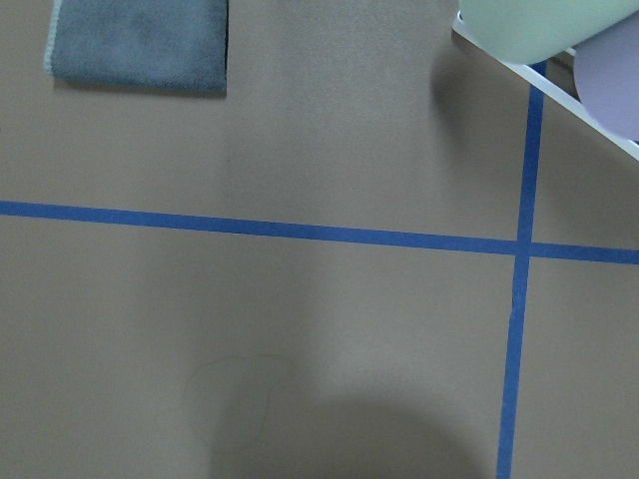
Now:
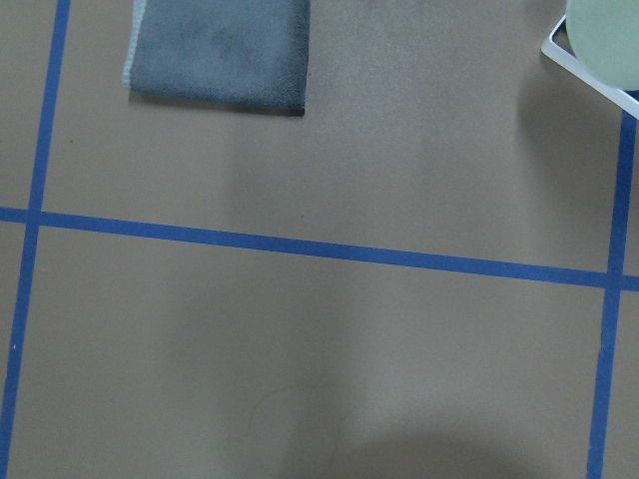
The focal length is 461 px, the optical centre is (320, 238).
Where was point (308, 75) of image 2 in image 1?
[228, 57]
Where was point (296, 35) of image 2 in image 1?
[213, 17]
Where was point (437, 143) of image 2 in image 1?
[355, 121]
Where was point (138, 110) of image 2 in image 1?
[63, 96]
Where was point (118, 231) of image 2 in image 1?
[49, 216]
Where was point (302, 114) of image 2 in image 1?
[223, 96]
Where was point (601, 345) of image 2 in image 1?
[512, 309]
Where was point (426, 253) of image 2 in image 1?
[348, 228]
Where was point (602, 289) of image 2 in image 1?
[513, 256]
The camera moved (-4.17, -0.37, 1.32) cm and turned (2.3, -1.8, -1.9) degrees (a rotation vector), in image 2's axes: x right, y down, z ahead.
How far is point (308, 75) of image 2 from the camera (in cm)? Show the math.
In image 1: (228, 57)
Lens distortion: small
Corrected for the turn = (228, 57) rotated by (-2.3, 1.8, 1.9) degrees = (250, 76)
Parallax in x = 250 - 308 = -58 px
Pixels from centre = 250 - 320 = -70 px
Depth = (focal length · move right - pixels from centre · move ahead) / parallax = (461 · (-4.17) - (-70) · 1.32) / (-58) = (-1922.37 - (-92.4)) / (-58) = -1829.97 / (-58) = 31.6 cm
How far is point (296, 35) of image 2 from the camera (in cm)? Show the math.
In image 1: (213, 17)
Lens distortion: small
Corrected for the turn = (213, 17) rotated by (-2.3, 1.8, 1.9) degrees = (237, 38)
Parallax in x = 237 - 296 = -59 px
Pixels from centre = 237 - 320 = -83 px
Depth = (focal length · move right - pixels from centre · move ahead) / parallax = (461 · (-4.17) - (-83) · 1.32) / (-59) = (-1922.37 - (-109.56)) / (-59) = -1812.81 / (-59) = 30.7 cm
